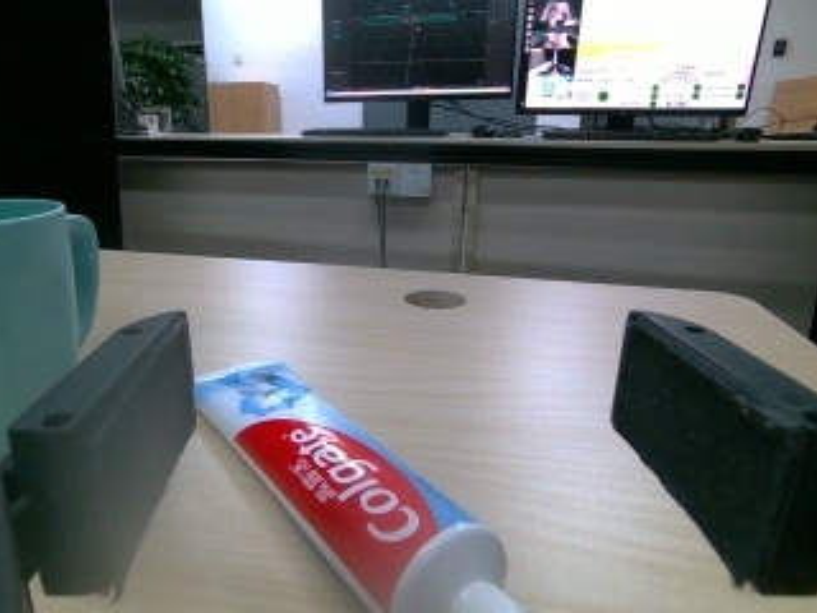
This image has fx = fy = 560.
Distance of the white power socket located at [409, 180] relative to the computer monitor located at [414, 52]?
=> about 529 millimetres
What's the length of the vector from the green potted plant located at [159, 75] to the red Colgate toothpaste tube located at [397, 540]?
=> about 2315 millimetres
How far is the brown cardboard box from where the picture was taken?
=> about 2483 millimetres
